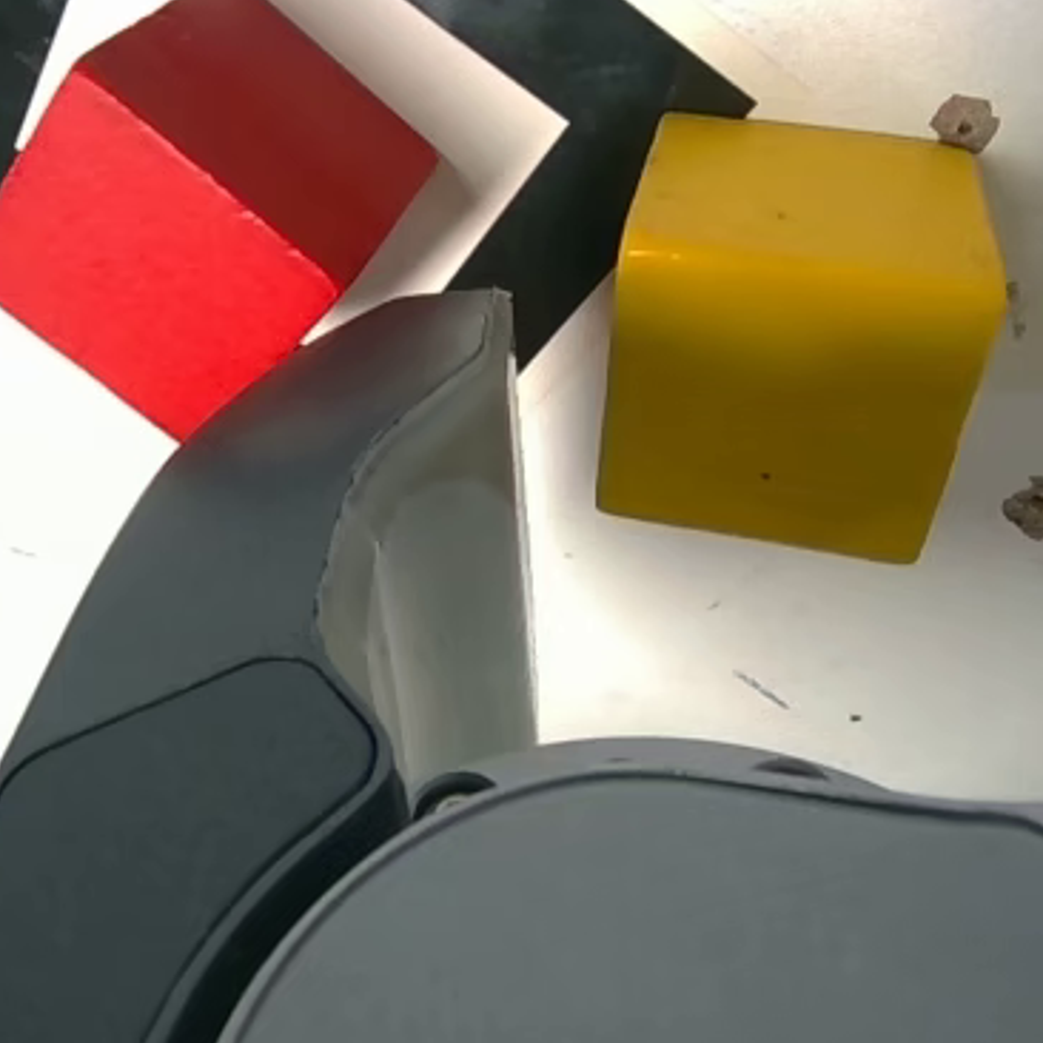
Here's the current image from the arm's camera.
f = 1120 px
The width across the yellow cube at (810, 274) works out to 3.9 cm.
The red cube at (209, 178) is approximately 3.9 cm in width.
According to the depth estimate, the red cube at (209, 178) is 12.8 cm from the camera.
